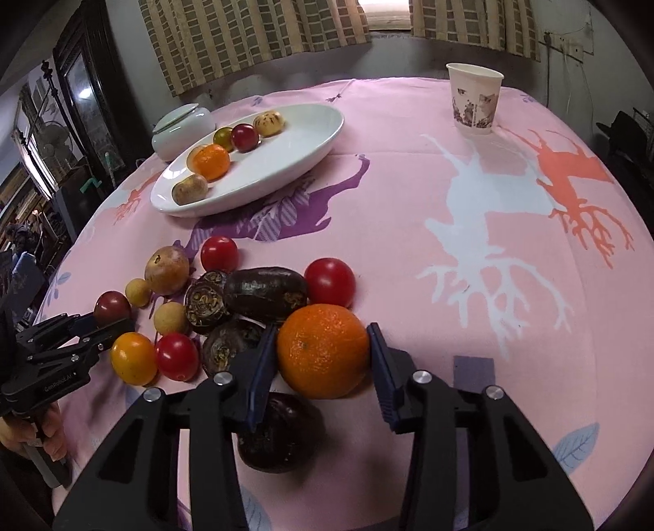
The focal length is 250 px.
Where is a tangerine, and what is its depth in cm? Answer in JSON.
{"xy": [323, 345], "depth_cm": 9.6}
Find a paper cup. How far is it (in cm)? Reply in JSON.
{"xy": [475, 85], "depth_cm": 18.4}
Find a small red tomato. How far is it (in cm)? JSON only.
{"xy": [178, 360], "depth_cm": 12.2}
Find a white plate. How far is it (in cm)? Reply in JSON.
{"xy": [282, 157], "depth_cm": 27.1}
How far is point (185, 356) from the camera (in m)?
0.13
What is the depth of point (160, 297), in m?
0.18
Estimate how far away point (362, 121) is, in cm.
29.8
